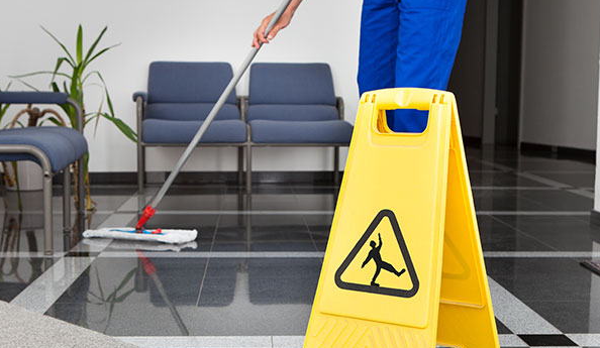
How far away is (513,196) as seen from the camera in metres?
4.35

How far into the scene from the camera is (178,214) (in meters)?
3.64

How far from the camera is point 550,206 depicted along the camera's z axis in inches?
157

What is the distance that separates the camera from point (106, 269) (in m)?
2.45

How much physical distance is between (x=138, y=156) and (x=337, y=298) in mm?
3257

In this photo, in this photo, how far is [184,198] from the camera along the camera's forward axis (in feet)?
14.0

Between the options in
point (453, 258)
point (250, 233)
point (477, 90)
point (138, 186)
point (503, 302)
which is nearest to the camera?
point (453, 258)

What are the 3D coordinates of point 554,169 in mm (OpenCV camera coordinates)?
(2012, -32, 6001)

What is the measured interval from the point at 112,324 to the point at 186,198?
8.00 feet

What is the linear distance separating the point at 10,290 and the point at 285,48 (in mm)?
3254

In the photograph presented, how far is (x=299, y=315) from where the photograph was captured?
76.9 inches

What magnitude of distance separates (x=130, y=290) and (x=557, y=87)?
654 centimetres

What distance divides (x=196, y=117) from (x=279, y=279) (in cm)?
264

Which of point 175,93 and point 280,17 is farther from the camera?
point 175,93

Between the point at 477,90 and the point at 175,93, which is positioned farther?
the point at 477,90

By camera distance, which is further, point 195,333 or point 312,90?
point 312,90

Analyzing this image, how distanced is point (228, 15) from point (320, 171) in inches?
48.8

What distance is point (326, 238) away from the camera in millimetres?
3042

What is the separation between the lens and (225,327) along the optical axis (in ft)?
6.03

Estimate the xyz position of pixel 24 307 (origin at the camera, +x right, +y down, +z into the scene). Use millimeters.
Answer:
(-739, 358, 1985)

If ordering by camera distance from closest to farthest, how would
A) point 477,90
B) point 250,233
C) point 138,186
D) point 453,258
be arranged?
1. point 453,258
2. point 250,233
3. point 138,186
4. point 477,90

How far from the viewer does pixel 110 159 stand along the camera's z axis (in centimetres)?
502

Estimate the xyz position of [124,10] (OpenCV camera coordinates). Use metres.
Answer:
(-1.17, -1.09, 4.97)
